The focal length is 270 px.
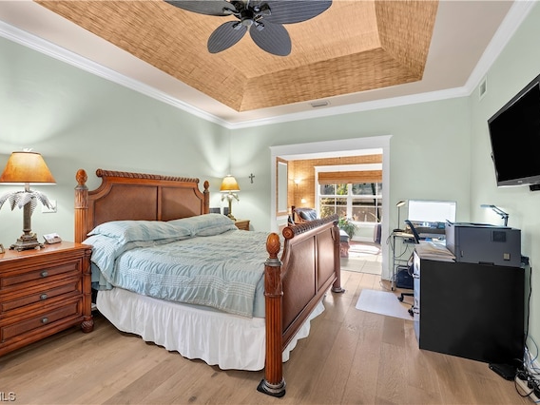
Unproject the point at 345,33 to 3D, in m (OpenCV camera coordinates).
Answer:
(0.83, -1.86, 3.02)

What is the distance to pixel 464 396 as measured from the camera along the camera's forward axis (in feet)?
5.84

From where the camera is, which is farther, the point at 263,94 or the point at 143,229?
the point at 263,94

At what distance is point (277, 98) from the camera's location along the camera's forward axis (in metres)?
4.19

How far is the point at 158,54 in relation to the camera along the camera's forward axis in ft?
9.69

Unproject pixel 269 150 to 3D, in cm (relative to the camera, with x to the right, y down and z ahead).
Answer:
(-2, -98, 509)

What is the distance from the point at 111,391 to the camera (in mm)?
1709

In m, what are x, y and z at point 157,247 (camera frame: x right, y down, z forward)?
(-1.13, 0.45, 2.64)

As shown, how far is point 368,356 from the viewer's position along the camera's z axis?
2.19m

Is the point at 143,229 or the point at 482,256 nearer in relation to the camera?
the point at 482,256

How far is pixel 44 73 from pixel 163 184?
1742 mm

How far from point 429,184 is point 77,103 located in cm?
464

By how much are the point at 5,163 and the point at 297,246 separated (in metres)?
2.68

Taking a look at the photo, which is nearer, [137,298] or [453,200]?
[137,298]

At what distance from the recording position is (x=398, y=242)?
419cm

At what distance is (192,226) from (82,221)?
1179 millimetres

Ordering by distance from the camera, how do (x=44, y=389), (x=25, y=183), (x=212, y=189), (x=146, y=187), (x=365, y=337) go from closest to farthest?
1. (x=44, y=389)
2. (x=25, y=183)
3. (x=365, y=337)
4. (x=146, y=187)
5. (x=212, y=189)

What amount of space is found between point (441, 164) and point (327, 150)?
1638 millimetres

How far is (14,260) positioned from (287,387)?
2.16m

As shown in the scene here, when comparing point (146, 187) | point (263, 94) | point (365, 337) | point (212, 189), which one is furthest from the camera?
point (212, 189)

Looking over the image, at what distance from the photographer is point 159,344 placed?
2249 mm

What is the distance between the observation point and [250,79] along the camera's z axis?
403 centimetres

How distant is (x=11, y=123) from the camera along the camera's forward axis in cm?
232
